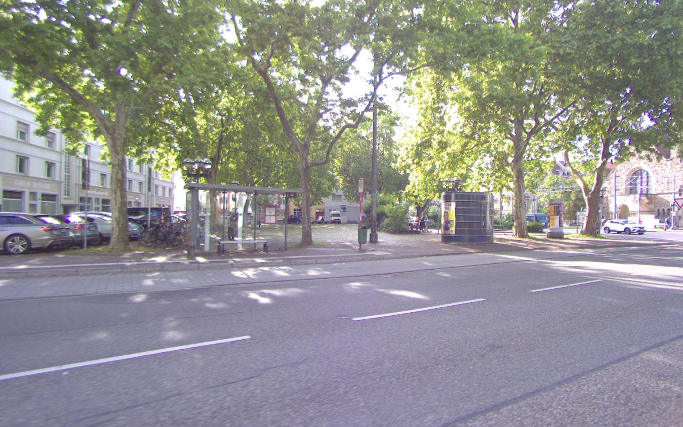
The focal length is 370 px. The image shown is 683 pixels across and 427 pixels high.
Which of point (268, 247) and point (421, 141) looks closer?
point (268, 247)

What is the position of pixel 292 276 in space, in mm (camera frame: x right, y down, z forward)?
(-1271, 1589, 9710)

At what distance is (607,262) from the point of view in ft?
39.8

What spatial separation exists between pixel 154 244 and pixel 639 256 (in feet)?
64.9

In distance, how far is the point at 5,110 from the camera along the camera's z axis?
32789mm

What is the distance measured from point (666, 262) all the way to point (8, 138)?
1820 inches

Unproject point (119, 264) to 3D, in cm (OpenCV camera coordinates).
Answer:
(-615, 137, 1035)

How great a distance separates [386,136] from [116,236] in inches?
2230

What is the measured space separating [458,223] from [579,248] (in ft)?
19.1

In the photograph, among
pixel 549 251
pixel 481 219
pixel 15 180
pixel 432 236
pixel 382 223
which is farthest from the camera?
pixel 15 180

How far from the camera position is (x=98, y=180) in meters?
48.0

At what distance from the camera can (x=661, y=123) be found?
24.0 m

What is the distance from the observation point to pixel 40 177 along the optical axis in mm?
37307

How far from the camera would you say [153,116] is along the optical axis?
953 inches

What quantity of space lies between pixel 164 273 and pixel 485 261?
34.2 ft

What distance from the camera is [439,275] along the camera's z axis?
967cm

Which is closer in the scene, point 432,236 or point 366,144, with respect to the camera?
point 432,236

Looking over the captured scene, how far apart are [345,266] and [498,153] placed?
22.3 metres

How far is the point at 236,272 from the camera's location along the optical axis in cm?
1022

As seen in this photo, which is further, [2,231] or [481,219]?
[481,219]

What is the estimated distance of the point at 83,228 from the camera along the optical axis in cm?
1386

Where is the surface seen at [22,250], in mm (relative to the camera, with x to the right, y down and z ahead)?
(-10947, 1211, 12879)

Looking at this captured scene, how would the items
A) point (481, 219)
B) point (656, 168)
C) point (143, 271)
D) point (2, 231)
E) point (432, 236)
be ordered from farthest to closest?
1. point (656, 168)
2. point (432, 236)
3. point (481, 219)
4. point (2, 231)
5. point (143, 271)
